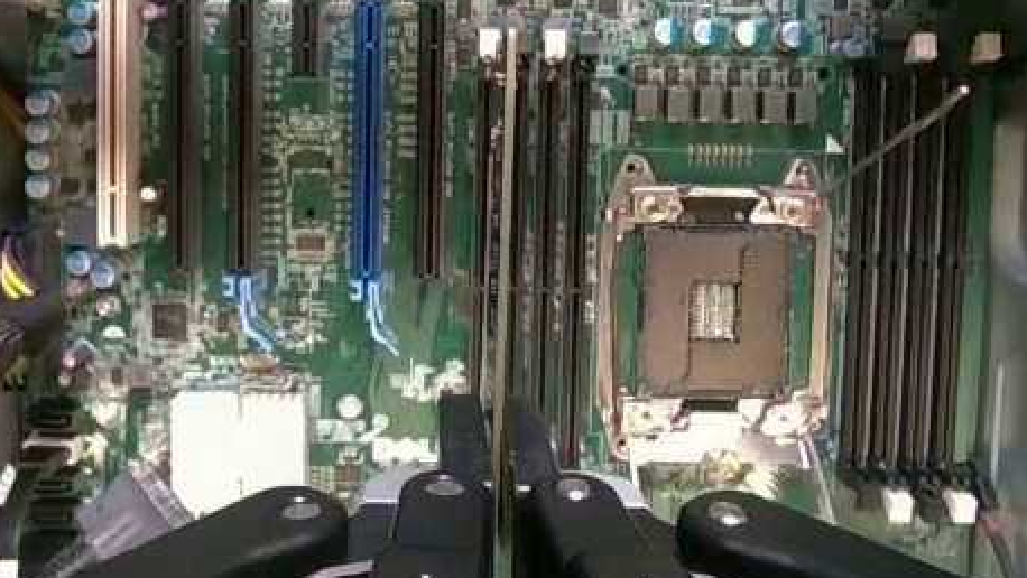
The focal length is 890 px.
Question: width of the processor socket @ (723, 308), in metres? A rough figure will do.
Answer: 0.08 metres

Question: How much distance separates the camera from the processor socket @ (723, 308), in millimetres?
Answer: 292 millimetres

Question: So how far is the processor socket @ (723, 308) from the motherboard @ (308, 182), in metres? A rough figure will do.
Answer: 0.14 metres

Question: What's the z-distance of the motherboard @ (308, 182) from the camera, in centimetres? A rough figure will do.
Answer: 29 centimetres

